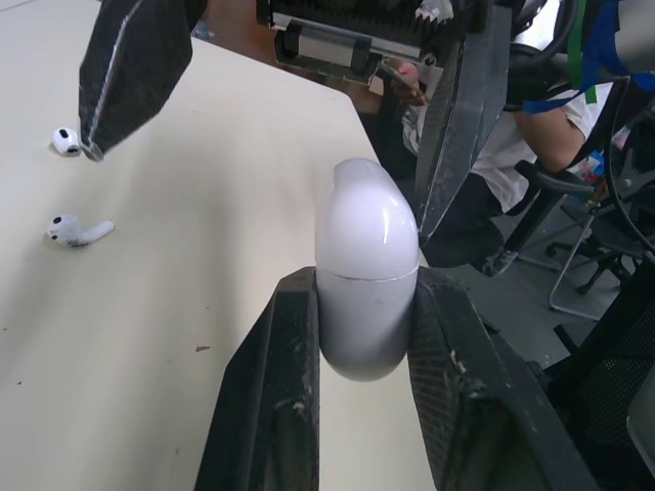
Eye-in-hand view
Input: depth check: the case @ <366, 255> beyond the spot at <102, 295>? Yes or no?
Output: no
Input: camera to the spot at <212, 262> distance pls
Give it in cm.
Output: The depth is 22.8 centimeters.
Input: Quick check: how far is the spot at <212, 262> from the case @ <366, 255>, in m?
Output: Somewhere around 0.172 meters.
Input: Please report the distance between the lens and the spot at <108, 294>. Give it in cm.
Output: Around 18.6 centimeters.
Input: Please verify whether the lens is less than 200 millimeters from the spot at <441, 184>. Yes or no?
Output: yes
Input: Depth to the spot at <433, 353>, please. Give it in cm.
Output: It's roughly 6.8 centimeters from the lens.
